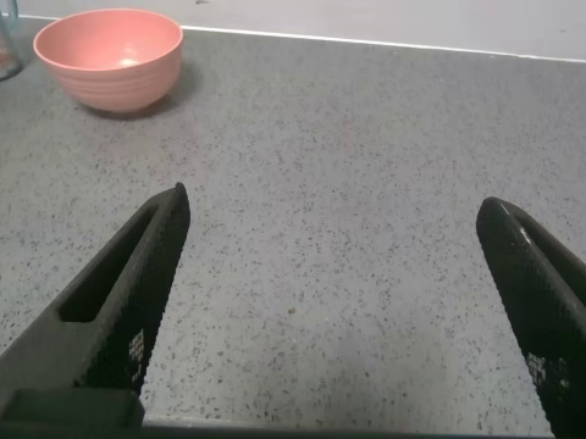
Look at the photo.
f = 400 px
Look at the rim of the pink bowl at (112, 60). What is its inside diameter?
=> 13 centimetres
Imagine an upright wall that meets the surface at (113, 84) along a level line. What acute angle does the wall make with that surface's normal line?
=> 78 degrees
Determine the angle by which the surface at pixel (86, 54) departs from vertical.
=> 28 degrees
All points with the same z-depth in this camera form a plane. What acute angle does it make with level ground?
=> 43 degrees
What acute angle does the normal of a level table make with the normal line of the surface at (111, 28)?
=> 66 degrees
